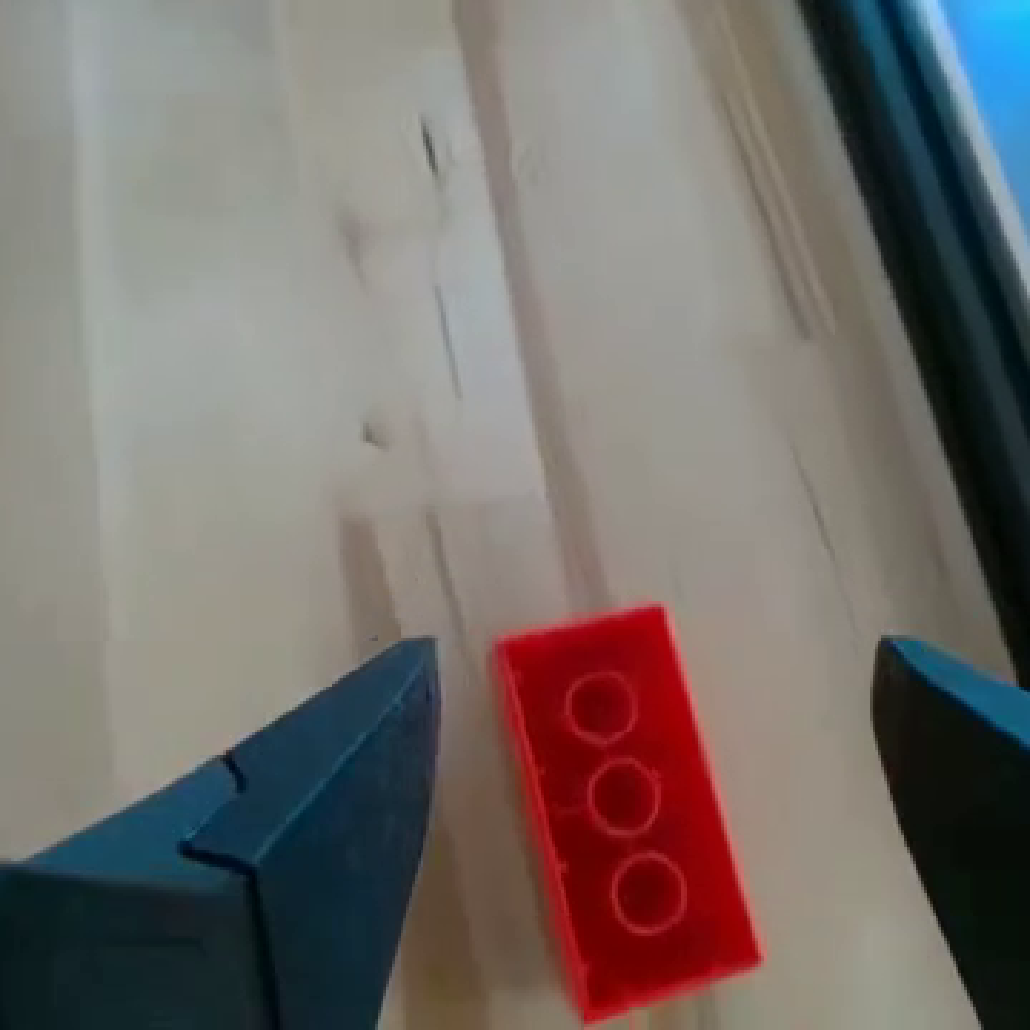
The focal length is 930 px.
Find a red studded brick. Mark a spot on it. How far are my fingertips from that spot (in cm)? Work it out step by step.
Where the fingertips would meet: pixel (669, 677), depth ~ 10.9 cm
Red studded brick: pixel (625, 811), depth ~ 15.9 cm
Forward = object depth - fingertip depth = 15.9 - 10.9 = 5.0 cm
Right of the fingertips ~ -0.3 cm
Down from the fingertips ~ 3.2 cm
Distance = sqrt(forward**2 + right**2 + down**2) = sqrt(5.0**2 + (-0.3)**2 + 3.2**2) = 5.9 cm
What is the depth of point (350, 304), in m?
0.20
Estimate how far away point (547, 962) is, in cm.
16.9
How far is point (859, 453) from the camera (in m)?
0.21
